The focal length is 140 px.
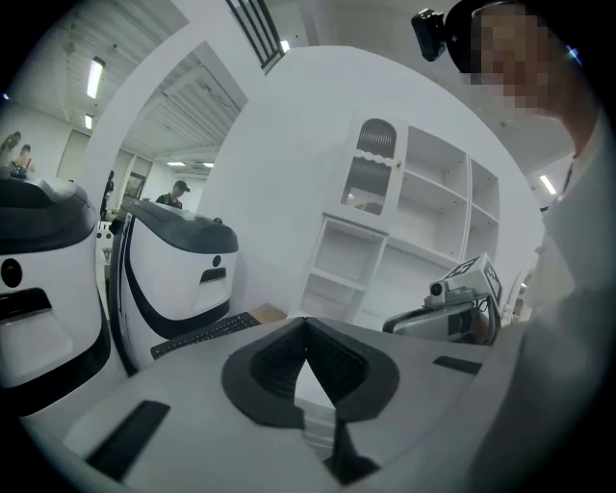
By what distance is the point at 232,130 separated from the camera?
42.61 inches

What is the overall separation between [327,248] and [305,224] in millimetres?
206

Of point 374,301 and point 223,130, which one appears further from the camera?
point 223,130

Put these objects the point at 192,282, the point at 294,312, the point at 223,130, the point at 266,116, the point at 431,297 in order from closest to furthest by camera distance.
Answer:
the point at 431,297, the point at 192,282, the point at 294,312, the point at 266,116, the point at 223,130

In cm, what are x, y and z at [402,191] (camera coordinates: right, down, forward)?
(52.8, -30.4, 67.8)

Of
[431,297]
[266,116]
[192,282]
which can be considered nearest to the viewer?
[431,297]

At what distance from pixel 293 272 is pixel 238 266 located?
0.38 metres

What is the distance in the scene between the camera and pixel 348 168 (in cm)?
58.1

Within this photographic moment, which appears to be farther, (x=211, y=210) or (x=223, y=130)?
(x=223, y=130)

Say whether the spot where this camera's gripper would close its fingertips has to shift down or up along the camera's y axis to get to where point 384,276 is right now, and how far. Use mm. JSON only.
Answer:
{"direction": "down", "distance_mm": 110}

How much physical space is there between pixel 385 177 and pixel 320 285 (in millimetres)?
613

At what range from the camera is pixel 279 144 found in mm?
927

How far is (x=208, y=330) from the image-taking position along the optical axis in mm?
416

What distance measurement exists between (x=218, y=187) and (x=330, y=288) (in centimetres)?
115.1

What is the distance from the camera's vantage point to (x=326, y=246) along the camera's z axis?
0.79 meters

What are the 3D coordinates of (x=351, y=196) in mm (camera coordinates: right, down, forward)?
(194, -211, 579)

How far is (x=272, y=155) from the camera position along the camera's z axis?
36.82 inches

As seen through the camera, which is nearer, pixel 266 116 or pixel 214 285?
pixel 214 285

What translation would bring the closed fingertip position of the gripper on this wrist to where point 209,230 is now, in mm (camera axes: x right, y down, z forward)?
(-388, -118, 402)

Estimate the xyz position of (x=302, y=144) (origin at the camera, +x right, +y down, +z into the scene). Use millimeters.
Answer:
(-21, -705, 882)

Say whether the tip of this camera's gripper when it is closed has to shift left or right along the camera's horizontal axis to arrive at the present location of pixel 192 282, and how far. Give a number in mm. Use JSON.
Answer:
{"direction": "left", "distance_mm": 439}

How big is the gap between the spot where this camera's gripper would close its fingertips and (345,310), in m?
0.71

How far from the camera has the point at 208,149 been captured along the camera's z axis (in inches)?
108.83

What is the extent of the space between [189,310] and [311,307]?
58.6cm

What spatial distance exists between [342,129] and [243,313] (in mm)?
1262

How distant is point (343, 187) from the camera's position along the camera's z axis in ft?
1.92

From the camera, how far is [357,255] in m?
0.75
